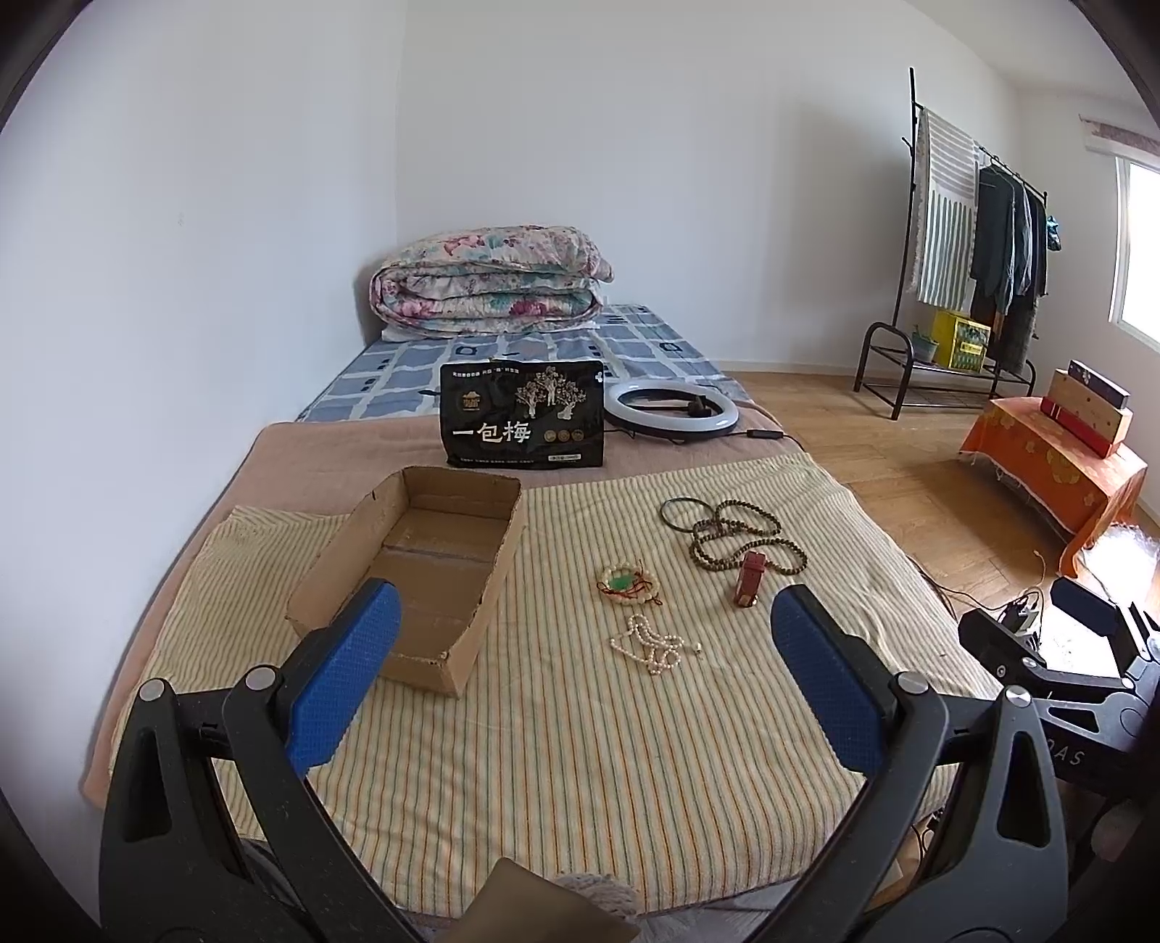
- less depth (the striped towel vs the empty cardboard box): the striped towel
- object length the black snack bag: 0.237 metres
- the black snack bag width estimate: 0.154 metres
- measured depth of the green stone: 0.453 metres
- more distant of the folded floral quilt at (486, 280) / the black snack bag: the folded floral quilt
